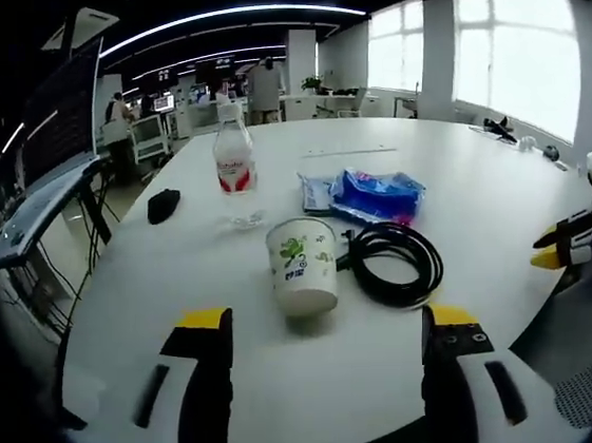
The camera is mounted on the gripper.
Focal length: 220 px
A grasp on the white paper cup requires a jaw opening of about 0.056 meters.
